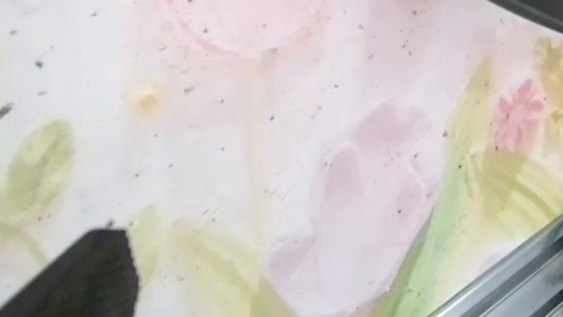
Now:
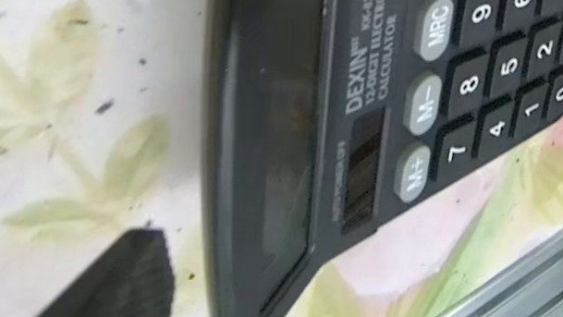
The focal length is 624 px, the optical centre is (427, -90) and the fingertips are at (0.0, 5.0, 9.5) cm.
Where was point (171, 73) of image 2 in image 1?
[70, 76]
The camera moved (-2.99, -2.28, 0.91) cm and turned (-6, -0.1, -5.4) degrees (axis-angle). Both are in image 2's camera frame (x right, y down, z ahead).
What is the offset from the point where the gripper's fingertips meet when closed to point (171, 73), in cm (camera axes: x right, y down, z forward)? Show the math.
In image 1: (70, 76)
Lens distortion: small
With the camera's turn undone = (70, 76) rotated by (6, 0.1, 5.4) degrees = (68, -26)
Parallax in x = 68 - 171 = -103 px
Pixels from centre = 68 - 427 = -359 px
Depth = (focal length * move right - pixels from centre * move ahead) / parallax = (624 * (-2.99) - (-359) * 0.91) / (-103) = (-1865.76 - (-326.69)) / (-103) = -1539.07 / (-103) = 14.9 cm
Right of the camera ≈ -6.1 cm
Down from the camera ≈ 3.7 cm
From the fingertips = (right, down, depth) - fingertips = (-6.1, 3.7, 14.9) - (0.0, 5.0, 9.5) = (-6.1, -1.3, 5.4) cm
Between the fingers? no
